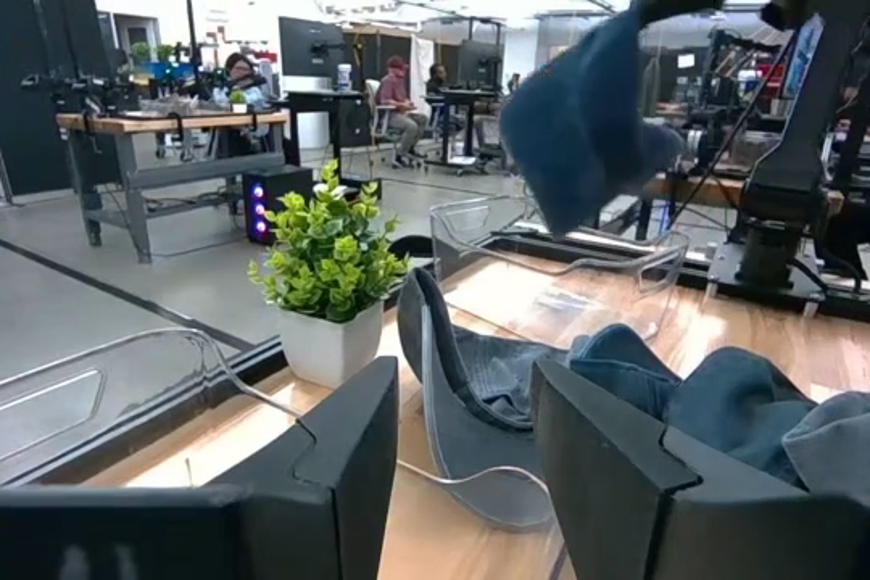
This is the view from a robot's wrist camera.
**Question:** Suppose a robot must pull the grey cloth seen at (862, 445), not push it, so it ends up further off-centre in the image. Which side of the grey cloth seen at (862, 445) should the gripper hold, left or right?
**Answer:** right

**Question:** If the camera panned right, would the grey cloth seen at (862, 445)'s distance from the centre of the view grow?
**Answer:** no

